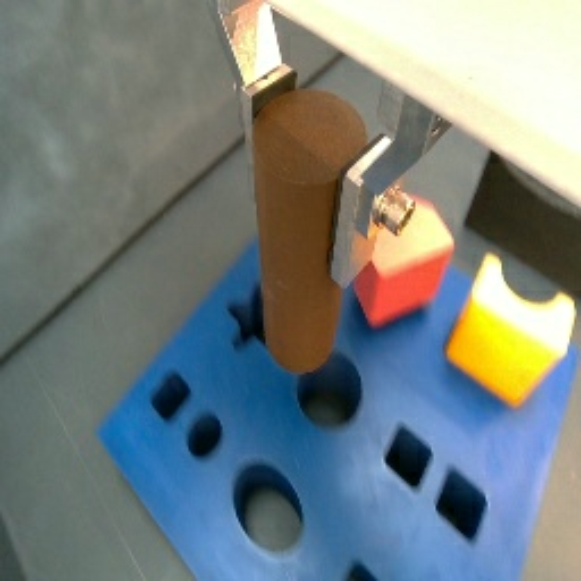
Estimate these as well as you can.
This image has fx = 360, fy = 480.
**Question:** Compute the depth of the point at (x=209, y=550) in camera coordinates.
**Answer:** Maybe 19 cm.

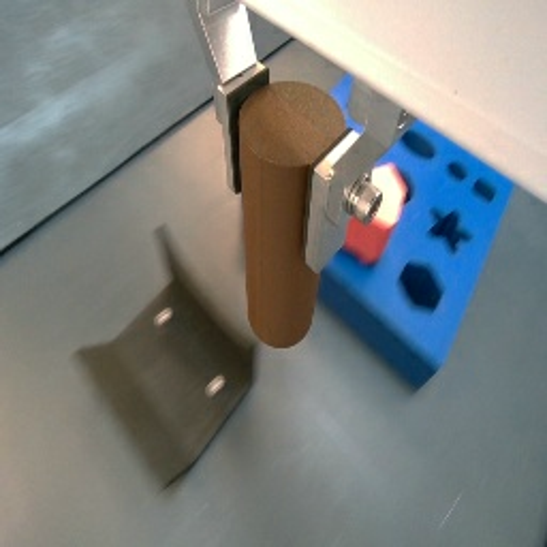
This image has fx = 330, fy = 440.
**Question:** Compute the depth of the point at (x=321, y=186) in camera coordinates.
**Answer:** Maybe 11 cm.

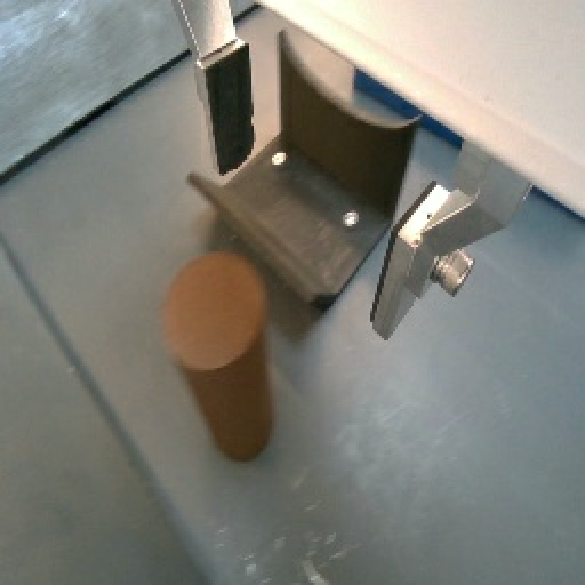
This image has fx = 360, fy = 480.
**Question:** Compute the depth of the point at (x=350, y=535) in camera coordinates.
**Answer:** Maybe 19 cm.

